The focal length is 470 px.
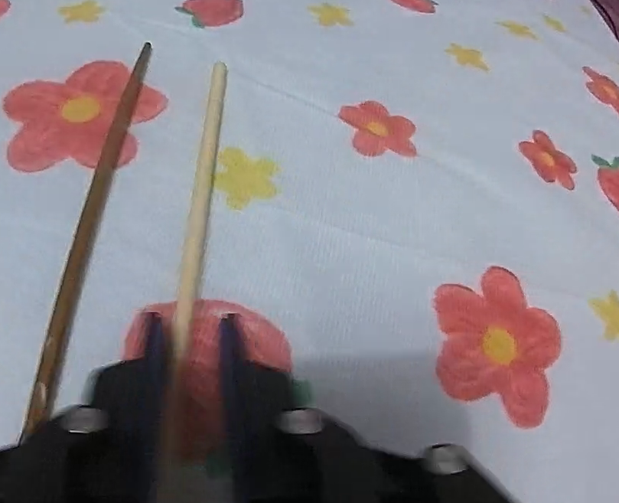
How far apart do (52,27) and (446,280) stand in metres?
0.217

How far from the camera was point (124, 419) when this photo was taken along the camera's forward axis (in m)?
0.078

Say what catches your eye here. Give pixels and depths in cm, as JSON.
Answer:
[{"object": "dark chopstick", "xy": [89, 226], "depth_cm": 13.9}, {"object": "pale chopstick", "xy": [200, 188], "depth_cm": 15.7}, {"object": "tablecloth", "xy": [346, 197], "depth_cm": 16.9}]

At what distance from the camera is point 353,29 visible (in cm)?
23.6

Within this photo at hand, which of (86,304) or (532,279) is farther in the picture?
(532,279)

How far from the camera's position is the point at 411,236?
166 millimetres

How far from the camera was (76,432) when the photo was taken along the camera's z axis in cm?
6.9

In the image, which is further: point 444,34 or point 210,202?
point 444,34

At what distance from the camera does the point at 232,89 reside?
189mm

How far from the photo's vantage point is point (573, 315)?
0.165 meters

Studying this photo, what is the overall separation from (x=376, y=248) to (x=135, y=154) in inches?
3.62

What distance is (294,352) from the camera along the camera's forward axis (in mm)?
134

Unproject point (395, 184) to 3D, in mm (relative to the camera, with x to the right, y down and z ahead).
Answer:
(34, -25, 178)

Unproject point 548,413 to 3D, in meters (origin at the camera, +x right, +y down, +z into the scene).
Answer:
(0.085, 0.055, 0.141)

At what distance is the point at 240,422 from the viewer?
84 millimetres

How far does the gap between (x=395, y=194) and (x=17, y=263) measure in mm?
135

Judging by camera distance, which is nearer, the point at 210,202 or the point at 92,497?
the point at 92,497

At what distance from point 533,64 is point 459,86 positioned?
87 mm
